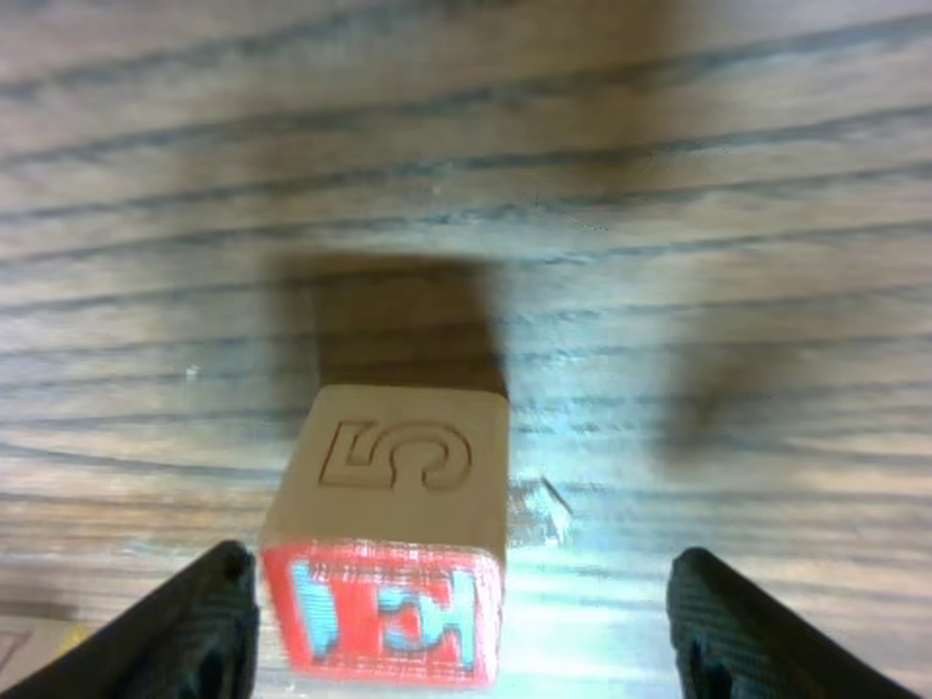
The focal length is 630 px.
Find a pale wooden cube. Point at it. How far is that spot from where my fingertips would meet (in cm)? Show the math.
Where the fingertips would meet: pixel (476, 578), depth: about 9.5 cm
Pale wooden cube: pixel (381, 544), depth: about 7.4 cm
Ahead = object depth - fingertip depth = 7.4 - 9.5 = -2.1 cm
Right of the fingertips: about -1.1 cm
Down from the fingertips: about -1.2 cm
Straight-line distance = sqrt(ahead^2 + right^2 + down^2) = sqrt((-2.1)^2 + (-1.1)^2 + (-1.2)^2) = 2.7 cm
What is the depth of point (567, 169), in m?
0.077
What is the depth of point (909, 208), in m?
0.077
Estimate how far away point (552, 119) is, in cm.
7.4
